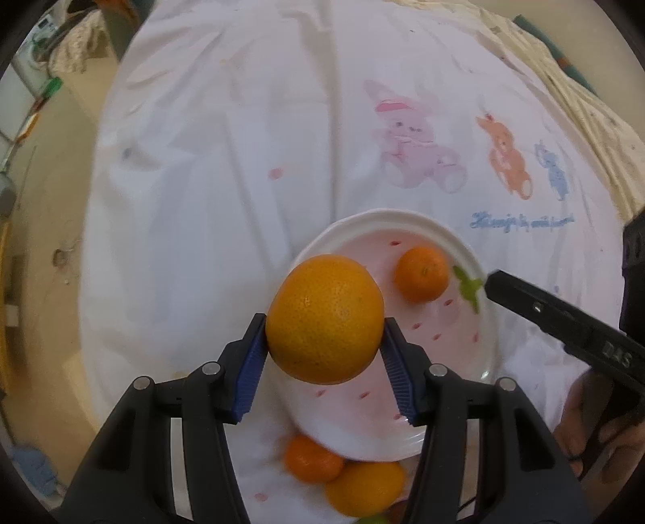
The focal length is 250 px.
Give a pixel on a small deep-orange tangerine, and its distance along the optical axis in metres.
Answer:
(421, 274), 0.176 metres

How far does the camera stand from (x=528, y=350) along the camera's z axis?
203mm

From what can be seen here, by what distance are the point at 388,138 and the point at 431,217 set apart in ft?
0.297

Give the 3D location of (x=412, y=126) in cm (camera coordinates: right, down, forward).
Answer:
(9.9, -14.8, 23.8)

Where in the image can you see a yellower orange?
[365, 487]

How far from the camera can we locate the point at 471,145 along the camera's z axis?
0.813 ft

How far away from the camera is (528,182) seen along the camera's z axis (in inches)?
10.27

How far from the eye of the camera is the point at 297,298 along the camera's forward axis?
0.299ft

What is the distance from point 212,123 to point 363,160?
5.53 inches

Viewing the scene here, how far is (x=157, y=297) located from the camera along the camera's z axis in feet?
0.450

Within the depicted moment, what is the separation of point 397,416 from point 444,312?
3.98 inches

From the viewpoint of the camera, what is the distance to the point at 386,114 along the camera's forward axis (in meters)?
0.234

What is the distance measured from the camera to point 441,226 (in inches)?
7.77

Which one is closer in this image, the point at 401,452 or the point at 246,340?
the point at 246,340

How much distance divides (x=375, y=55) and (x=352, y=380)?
39.3 cm

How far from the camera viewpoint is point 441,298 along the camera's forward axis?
0.206m

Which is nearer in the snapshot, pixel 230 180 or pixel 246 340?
pixel 246 340

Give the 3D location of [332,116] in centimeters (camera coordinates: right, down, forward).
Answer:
(0.9, -13.8, 21.2)
